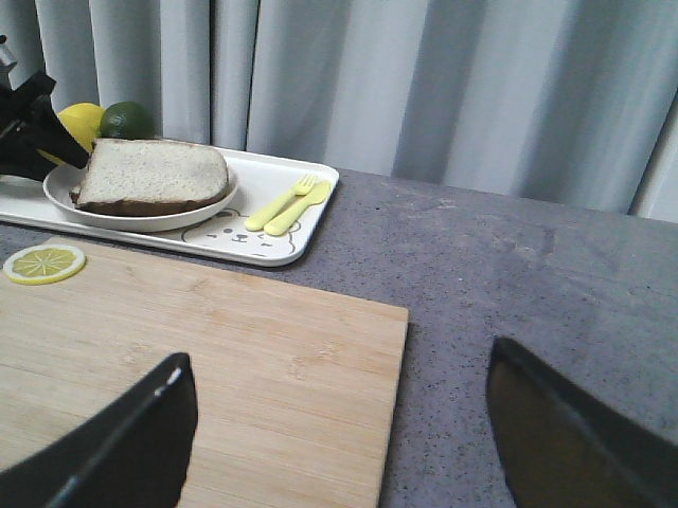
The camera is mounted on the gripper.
Question: Panning which way, left or right, would carry the lemon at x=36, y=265 out of view before it ever reaches the centre?
Answer: right

Question: After a vertical flip of this frame, where would the lemon appear: left or right?
Answer: left

